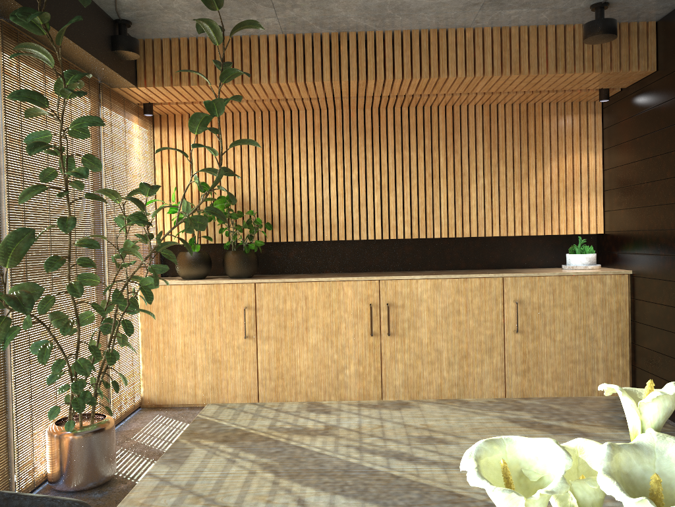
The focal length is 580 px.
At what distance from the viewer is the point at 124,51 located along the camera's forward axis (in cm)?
477

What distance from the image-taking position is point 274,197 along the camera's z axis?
6.41 metres

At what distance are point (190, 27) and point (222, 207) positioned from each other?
71.6 inches

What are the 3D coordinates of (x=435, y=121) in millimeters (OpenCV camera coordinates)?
(1062, -1427, 6341)

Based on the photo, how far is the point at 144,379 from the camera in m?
5.87

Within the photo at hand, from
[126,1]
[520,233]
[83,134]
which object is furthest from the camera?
[520,233]

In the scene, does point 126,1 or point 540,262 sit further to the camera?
point 540,262

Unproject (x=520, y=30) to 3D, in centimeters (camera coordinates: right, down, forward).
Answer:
(162, -197, 519)

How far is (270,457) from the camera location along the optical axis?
1921mm

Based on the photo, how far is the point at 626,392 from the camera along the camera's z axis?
0.74m

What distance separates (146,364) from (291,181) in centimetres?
243

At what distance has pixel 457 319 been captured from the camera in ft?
19.0

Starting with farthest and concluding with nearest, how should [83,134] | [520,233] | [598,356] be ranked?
[520,233]
[598,356]
[83,134]

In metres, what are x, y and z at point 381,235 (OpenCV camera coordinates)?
(0.50, -0.20, 6.59)

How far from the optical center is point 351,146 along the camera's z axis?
251 inches

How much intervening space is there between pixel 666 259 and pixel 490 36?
2.49m

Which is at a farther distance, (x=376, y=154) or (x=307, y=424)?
(x=376, y=154)

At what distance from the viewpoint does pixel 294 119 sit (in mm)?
6378

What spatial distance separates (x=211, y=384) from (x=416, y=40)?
12.5 feet

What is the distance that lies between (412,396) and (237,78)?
136 inches

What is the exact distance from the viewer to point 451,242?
657 cm

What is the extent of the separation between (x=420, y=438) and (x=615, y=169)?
16.2 feet
